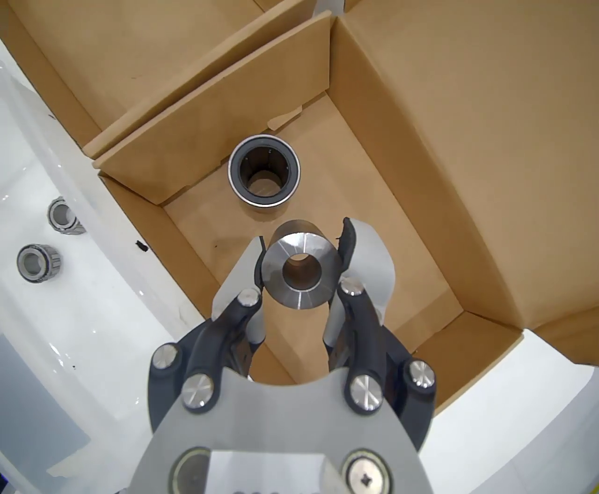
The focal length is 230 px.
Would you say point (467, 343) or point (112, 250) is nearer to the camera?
point (112, 250)

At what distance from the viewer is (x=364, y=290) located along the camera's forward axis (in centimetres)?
8.6

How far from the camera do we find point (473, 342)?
207mm

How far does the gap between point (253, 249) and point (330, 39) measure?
179 mm

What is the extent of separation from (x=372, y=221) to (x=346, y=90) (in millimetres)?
122

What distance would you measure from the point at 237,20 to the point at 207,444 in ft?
1.010

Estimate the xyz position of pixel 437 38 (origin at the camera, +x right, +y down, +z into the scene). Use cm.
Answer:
(9.5, -13.1, 13.4)

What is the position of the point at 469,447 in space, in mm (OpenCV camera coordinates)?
(231, 274, 257)

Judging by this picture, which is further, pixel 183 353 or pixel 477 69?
pixel 477 69

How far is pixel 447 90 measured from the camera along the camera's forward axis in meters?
0.143

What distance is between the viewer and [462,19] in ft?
0.409

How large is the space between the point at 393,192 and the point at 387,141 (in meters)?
0.058

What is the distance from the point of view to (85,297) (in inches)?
8.51

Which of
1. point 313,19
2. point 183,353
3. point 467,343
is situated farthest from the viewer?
point 467,343

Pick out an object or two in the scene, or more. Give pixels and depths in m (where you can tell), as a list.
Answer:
- round bore (300, 276): 0.117 m
- clear plastic tray (117, 304)

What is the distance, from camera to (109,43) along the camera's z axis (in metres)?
0.200

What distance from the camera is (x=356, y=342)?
0.068 m

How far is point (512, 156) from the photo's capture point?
142 millimetres
